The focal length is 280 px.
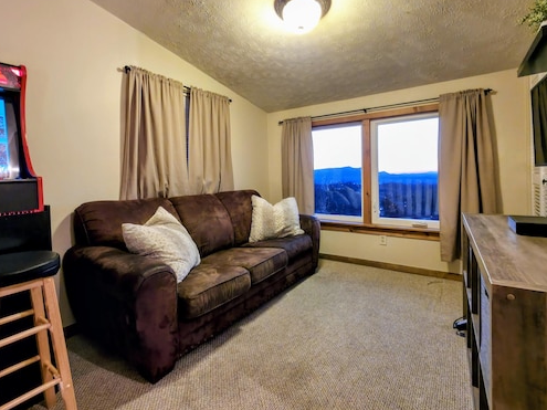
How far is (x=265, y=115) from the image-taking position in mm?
4134

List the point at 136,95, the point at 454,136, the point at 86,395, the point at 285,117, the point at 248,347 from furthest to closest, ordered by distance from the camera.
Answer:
1. the point at 285,117
2. the point at 454,136
3. the point at 136,95
4. the point at 248,347
5. the point at 86,395

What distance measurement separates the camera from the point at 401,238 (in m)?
3.44

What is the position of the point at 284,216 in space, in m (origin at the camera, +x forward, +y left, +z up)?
(3.14, -0.10, -0.11)

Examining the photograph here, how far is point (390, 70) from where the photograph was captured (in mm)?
2864

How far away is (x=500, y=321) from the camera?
0.88m

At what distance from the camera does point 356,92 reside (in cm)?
339

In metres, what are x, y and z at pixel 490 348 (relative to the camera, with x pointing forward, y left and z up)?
(0.92, -0.63, -0.42)

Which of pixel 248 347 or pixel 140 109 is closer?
pixel 248 347

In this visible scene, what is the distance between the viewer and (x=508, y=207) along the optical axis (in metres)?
2.94

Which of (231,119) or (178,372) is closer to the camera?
(178,372)

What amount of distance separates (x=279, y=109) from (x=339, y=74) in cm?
121

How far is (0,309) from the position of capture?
1.27m

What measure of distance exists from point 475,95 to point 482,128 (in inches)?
13.2

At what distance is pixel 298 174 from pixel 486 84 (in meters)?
2.19

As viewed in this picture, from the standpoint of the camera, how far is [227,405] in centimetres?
146

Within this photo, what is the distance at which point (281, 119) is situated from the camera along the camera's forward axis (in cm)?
407

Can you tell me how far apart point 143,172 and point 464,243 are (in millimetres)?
2691

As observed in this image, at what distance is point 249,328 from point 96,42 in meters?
2.58

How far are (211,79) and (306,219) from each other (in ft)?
6.54

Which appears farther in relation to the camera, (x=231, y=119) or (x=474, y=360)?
(x=231, y=119)

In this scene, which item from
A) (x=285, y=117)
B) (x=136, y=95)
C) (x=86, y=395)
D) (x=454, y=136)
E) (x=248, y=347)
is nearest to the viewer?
(x=86, y=395)

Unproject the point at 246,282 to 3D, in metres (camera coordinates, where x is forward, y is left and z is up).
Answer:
(2.10, 0.21, -0.56)
